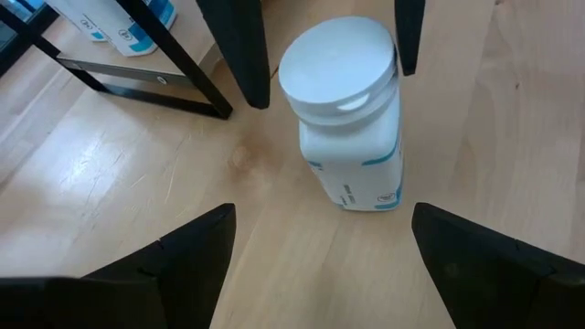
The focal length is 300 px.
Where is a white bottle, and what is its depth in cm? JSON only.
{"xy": [338, 71], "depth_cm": 9.4}
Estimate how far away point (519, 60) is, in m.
0.17
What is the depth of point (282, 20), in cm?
26.3
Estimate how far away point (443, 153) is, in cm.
15.6
